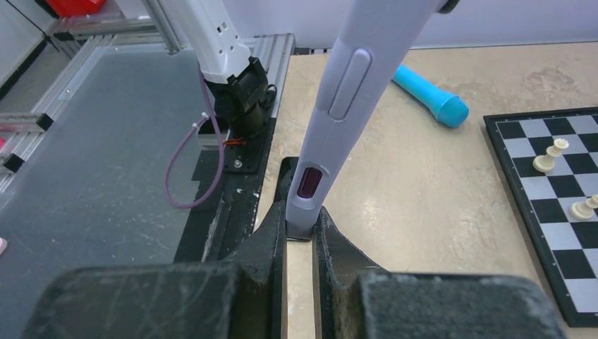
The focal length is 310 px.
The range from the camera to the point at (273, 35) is 73.6 cm.
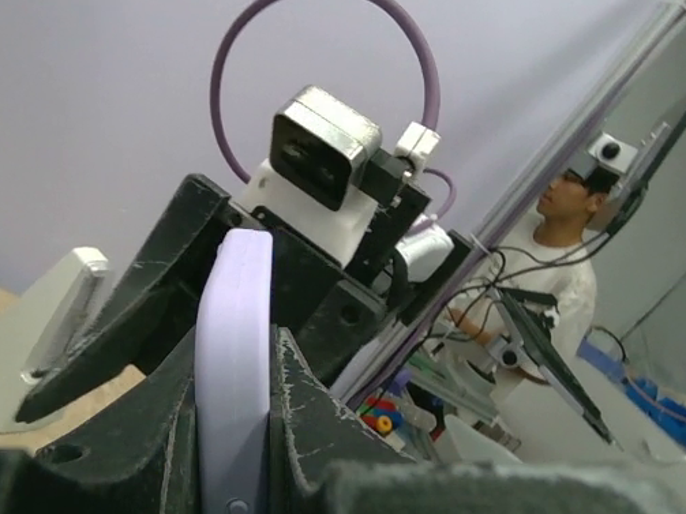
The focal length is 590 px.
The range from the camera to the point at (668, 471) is 245.6 cm.
